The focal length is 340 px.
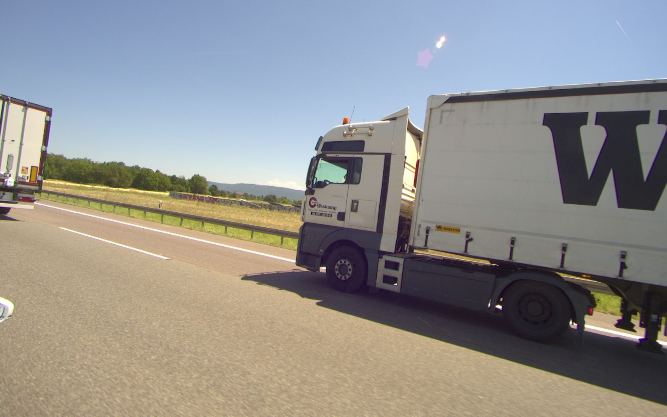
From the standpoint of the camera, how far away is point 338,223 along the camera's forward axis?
7.60 m

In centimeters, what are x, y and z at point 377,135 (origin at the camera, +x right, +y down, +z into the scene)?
(89, -166, 719)

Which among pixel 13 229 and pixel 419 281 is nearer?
pixel 419 281

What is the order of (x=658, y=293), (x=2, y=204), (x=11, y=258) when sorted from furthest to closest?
(x=2, y=204)
(x=11, y=258)
(x=658, y=293)

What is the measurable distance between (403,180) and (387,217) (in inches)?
31.2

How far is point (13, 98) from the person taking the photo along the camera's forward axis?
1073 cm

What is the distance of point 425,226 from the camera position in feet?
21.7

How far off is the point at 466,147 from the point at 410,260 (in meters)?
2.28

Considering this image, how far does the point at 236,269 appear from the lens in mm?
8581

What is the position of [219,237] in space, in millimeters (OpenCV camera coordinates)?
(-5639, 922, 16699)

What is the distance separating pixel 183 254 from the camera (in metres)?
9.82

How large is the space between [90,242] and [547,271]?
442 inches

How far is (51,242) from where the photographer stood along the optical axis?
8.80m

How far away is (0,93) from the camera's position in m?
10.6

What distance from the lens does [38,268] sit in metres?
6.00

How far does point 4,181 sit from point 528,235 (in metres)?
14.6

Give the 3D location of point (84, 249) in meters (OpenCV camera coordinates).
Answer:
(-6.17, 0.75, 8.46)

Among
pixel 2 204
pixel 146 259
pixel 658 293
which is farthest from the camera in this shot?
pixel 2 204

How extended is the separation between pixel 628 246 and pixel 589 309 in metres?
1.09

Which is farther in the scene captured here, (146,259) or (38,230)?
(38,230)

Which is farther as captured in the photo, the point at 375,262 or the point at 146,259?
the point at 146,259

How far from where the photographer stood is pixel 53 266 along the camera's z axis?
6227mm

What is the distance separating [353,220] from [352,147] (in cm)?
158
